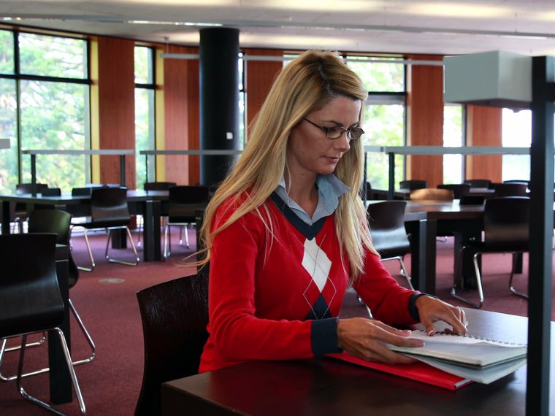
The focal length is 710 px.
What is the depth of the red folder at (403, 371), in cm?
115.5
